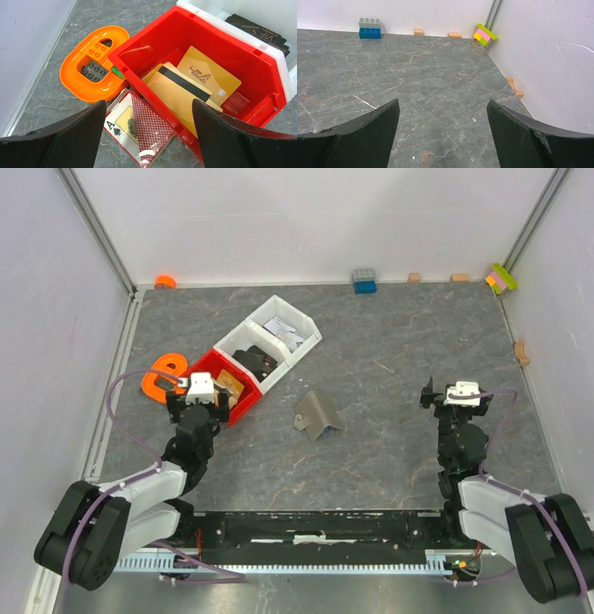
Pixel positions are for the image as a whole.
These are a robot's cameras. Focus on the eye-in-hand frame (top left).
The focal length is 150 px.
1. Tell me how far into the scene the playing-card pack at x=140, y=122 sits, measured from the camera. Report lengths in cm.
20 centimeters.
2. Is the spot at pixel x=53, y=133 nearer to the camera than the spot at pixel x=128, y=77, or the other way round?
I'd say the spot at pixel x=53, y=133.
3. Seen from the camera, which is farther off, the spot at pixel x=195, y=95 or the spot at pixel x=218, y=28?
That would be the spot at pixel x=195, y=95.
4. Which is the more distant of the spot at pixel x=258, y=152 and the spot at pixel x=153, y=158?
The spot at pixel x=153, y=158 is deeper.
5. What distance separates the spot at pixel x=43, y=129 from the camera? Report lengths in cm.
The camera is 8 centimeters from the spot at pixel x=43, y=129.
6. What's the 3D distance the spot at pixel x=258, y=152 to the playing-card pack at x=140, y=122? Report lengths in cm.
The distance is about 16 centimeters.
